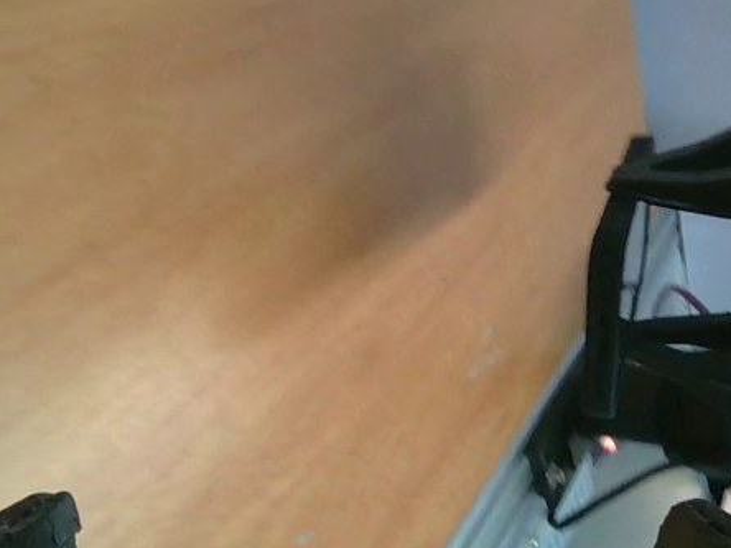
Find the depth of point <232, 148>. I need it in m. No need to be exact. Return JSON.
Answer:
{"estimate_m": 0.25}
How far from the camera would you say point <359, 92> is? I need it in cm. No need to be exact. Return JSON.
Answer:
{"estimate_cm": 31}
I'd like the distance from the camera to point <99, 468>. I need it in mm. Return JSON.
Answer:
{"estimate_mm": 211}
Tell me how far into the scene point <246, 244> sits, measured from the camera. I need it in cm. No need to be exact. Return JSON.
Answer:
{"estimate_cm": 26}
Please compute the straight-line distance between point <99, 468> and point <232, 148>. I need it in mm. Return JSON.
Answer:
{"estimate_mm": 126}
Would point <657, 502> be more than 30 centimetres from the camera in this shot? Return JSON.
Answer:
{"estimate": true}
